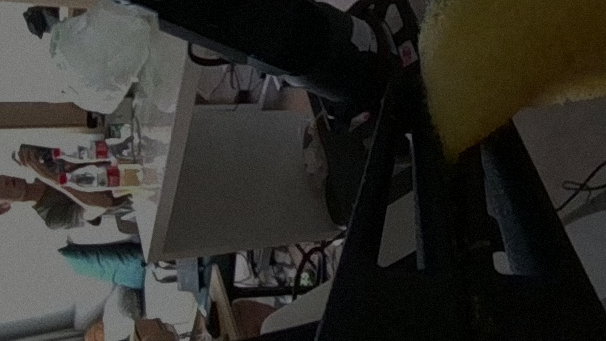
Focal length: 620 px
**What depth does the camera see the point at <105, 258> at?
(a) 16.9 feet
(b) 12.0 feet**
(b)

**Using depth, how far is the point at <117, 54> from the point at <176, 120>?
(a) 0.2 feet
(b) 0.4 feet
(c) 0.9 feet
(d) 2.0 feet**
(c)

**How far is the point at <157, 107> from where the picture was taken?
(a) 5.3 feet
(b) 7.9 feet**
(a)

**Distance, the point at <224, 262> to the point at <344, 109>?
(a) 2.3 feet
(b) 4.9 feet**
(b)

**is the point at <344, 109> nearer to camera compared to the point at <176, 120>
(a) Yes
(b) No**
(a)

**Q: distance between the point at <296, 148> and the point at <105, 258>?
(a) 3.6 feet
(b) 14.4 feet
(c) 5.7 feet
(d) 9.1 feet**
(c)

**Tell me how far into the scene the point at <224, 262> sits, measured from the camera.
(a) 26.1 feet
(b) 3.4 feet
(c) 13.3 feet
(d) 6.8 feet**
(d)

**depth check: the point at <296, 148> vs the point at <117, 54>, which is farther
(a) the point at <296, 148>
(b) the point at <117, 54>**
(a)

